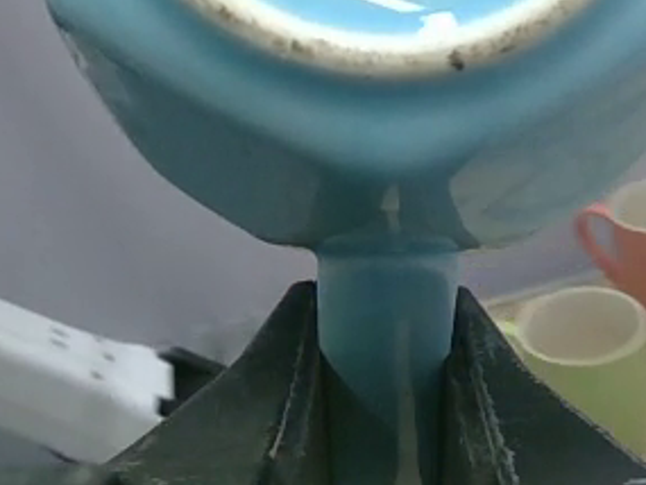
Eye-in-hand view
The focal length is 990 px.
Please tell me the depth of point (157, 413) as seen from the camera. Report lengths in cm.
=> 54.8 cm
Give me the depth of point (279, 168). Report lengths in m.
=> 0.084 m
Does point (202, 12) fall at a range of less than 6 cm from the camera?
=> nope
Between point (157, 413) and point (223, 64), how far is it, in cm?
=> 49.0 cm
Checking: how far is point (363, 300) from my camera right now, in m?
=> 0.109 m
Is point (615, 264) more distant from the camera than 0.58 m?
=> yep
